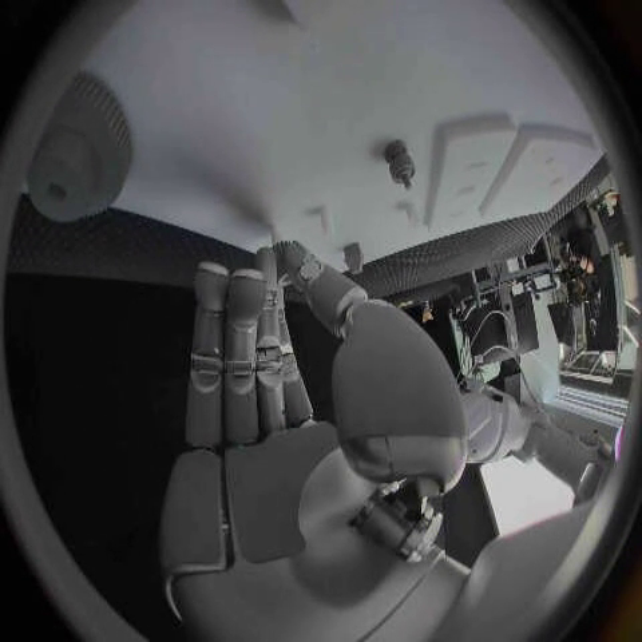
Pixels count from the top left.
- What depth does the camera see the point at <238, 190> at, in cm?
- 9.2 centimetres
- The point at <384, 158> or the point at <403, 224>, farther from camera?
- The point at <403, 224>
- Give the depth of the point at <264, 167> relative to the camera. In cm, please.
- 8.1 centimetres
- Give me the difference in range between the point at <162, 252> and the point at <331, 139>, the first being farther. In cm, please.
- 4.8 centimetres
- The point at <288, 175> is how far from the camera, in cm?
- 9.1 centimetres
- How far from the point at <331, 139> is the point at <162, 252>, in cm?
- 15.2 centimetres
